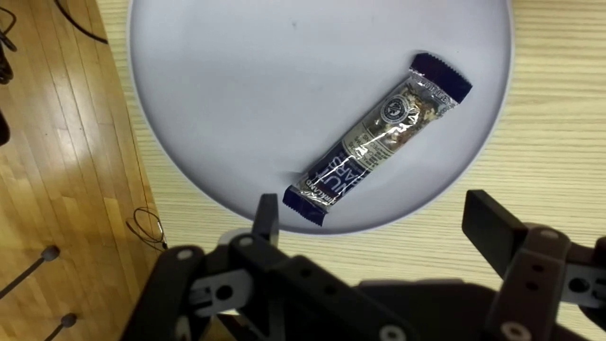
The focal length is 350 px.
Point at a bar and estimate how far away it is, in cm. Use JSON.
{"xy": [364, 145], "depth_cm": 25.2}
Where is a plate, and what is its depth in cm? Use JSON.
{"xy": [227, 108], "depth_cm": 27.3}
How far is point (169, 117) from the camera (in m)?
0.278
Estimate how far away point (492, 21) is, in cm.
21.2
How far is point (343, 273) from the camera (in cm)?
34.9
